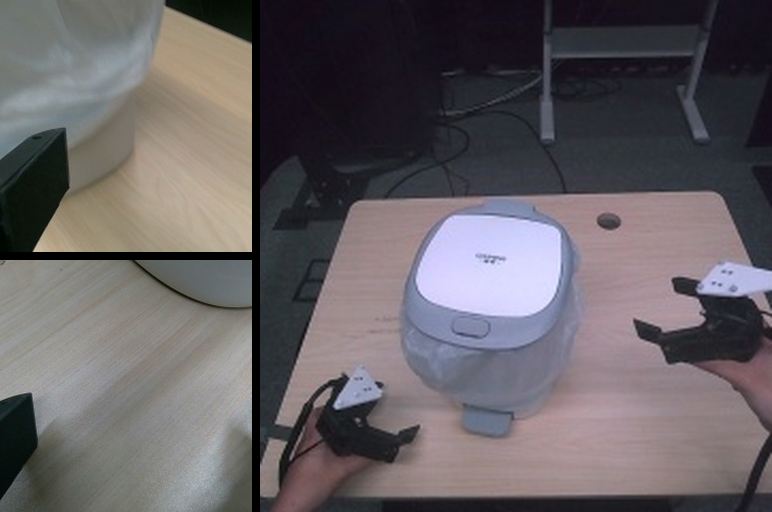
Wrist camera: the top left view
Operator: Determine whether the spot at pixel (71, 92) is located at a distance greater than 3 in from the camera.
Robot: yep
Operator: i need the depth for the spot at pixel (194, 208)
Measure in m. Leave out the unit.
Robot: 0.273
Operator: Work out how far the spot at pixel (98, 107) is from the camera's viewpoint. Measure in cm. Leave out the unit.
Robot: 19.2
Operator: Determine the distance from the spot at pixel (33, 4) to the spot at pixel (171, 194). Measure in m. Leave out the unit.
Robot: 0.221
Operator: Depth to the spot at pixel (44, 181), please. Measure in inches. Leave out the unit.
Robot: 3.1
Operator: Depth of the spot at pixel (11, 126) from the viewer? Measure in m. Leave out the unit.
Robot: 0.178
